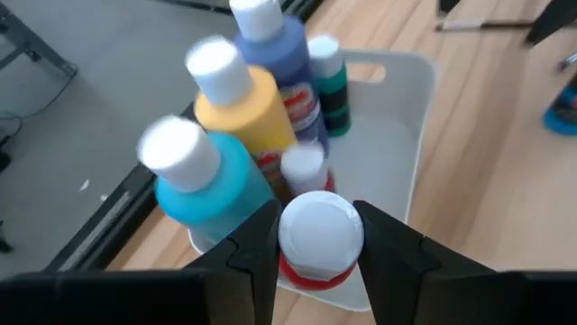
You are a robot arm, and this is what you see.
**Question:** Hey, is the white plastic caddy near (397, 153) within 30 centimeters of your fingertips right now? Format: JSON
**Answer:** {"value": true}

